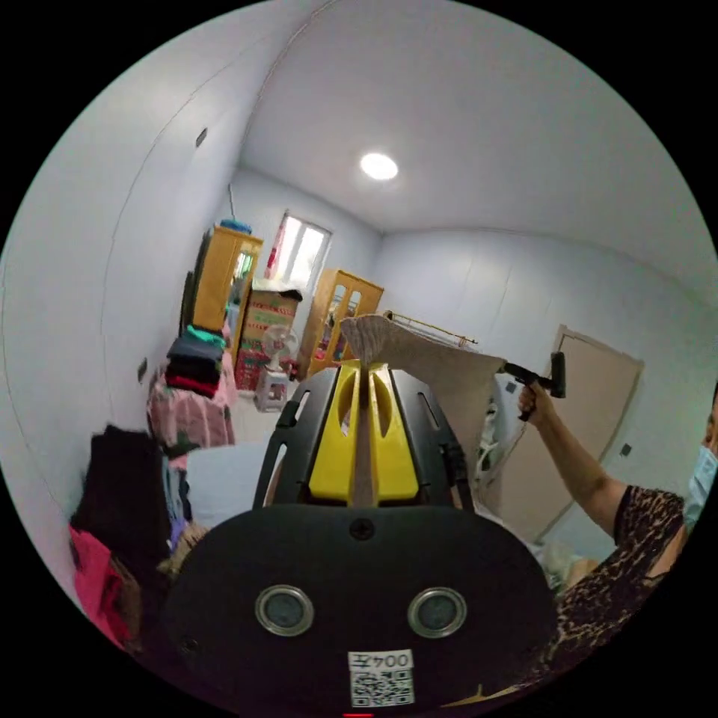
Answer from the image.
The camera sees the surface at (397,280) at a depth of 350.9 cm.
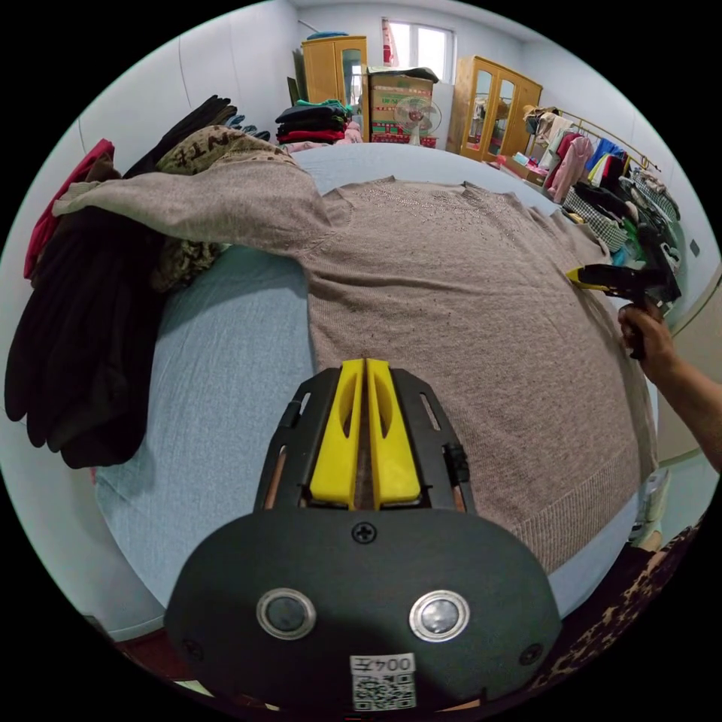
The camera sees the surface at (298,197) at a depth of 20.6 cm.
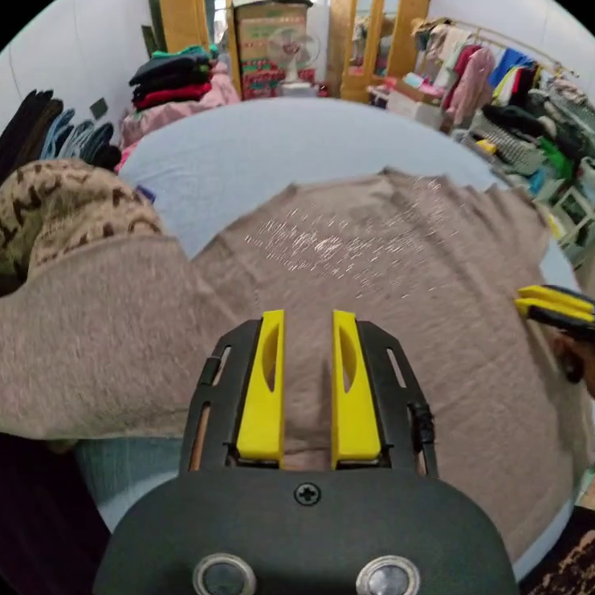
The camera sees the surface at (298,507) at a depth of 3.8 cm.
